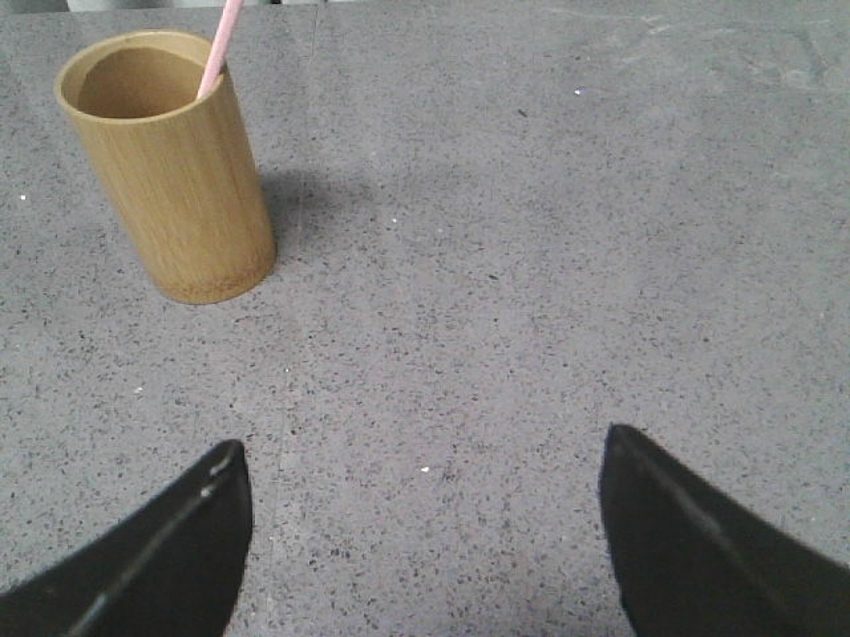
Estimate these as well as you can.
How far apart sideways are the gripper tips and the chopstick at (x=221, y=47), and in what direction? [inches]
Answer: For the chopstick at (x=221, y=47): 3.8 in left.
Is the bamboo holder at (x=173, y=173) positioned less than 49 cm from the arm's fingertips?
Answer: Yep.
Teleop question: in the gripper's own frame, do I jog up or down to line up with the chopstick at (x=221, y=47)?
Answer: You'd move up.
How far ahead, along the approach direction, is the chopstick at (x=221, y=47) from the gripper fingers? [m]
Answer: 0.225 m from the fingertips.
